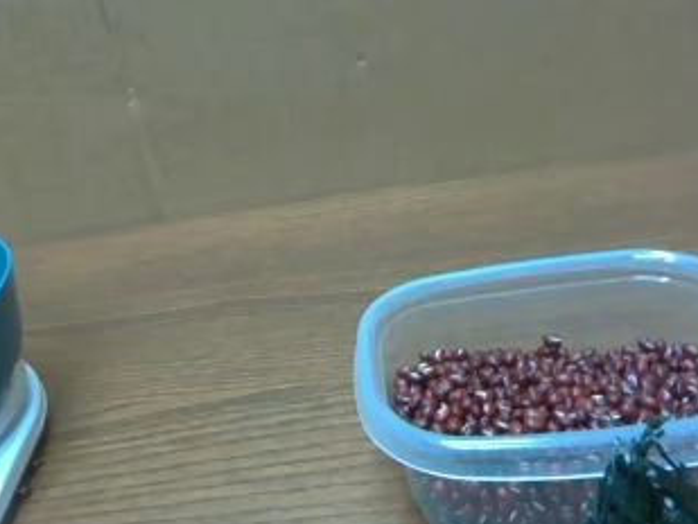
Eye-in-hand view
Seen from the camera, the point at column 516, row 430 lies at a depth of 29.8 cm.
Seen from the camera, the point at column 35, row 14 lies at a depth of 54.7 cm.
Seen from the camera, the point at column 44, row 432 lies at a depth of 40.6 cm.
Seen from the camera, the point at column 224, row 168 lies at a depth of 61.9 cm.
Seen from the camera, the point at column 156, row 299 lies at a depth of 52.1 cm.
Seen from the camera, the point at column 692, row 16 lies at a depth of 56.9 cm.
